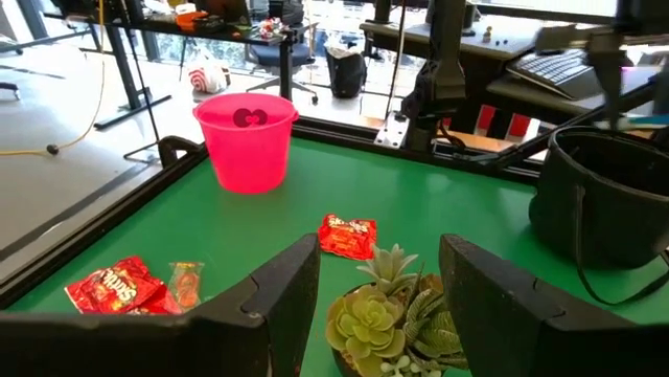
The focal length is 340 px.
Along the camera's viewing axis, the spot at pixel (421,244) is 0.456 m out.
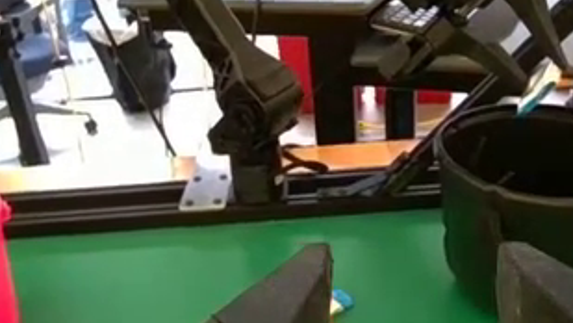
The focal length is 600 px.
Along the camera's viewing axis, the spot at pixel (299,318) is 0.081 m out.
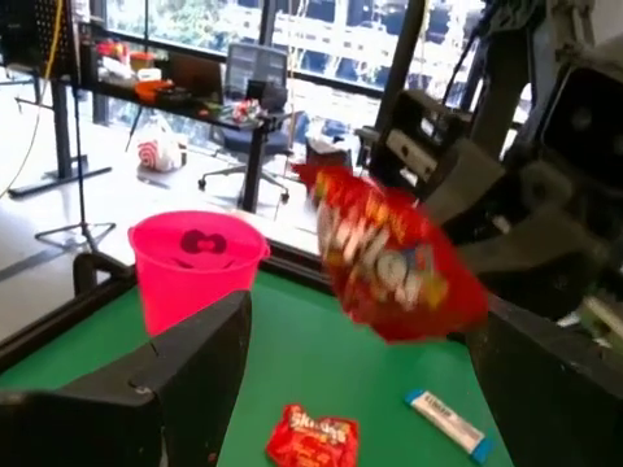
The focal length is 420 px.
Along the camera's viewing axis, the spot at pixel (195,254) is 0.532 m out.
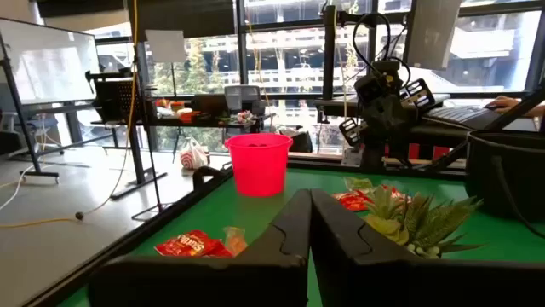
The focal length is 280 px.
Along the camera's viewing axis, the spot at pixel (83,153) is 4.043 m out.
